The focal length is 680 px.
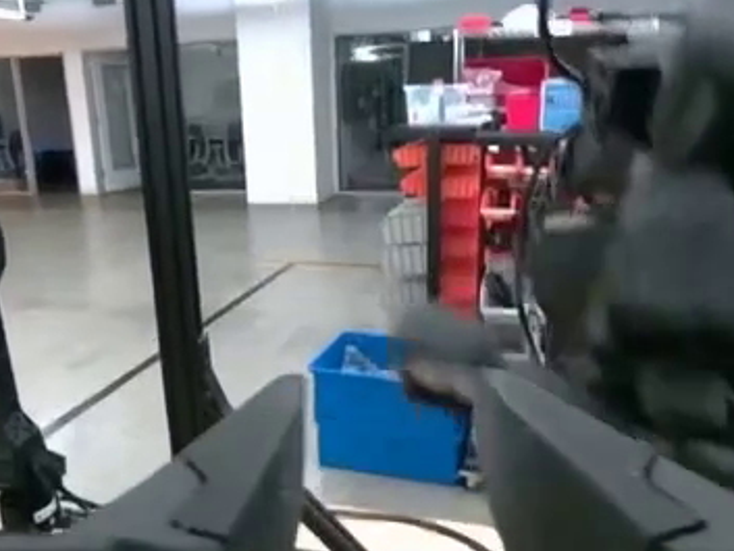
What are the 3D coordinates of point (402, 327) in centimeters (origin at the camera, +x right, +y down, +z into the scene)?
(1.1, 1.8, 23.0)

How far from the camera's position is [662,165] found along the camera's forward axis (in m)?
0.237

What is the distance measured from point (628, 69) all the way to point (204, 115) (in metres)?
6.074

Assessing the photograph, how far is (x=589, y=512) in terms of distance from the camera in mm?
70

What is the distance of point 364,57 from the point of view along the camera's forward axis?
5799mm

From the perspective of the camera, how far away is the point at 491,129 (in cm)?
223.0

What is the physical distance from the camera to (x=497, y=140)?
2.137 m

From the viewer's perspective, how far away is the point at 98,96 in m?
5.676

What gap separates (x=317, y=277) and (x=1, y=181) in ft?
10.234

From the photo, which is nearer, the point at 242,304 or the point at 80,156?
the point at 242,304

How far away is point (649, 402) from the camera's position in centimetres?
20.8

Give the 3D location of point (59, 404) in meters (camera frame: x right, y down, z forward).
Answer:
(-1.354, 0.566, 2.854)

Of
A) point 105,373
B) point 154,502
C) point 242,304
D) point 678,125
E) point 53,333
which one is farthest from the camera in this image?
point 242,304

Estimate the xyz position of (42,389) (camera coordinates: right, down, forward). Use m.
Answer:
(-1.494, 0.525, 2.983)

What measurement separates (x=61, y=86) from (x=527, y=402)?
245.65 inches

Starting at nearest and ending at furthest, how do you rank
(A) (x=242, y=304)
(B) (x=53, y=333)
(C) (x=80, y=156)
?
(B) (x=53, y=333) → (A) (x=242, y=304) → (C) (x=80, y=156)

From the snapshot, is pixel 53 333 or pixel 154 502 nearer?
pixel 154 502

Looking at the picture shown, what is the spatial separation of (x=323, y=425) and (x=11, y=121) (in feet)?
15.241

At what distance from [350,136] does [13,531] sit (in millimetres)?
5452

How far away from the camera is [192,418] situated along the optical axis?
0.645 m

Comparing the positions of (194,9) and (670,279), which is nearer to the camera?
(670,279)

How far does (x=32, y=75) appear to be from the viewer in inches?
215.25

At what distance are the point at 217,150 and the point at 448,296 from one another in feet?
13.081
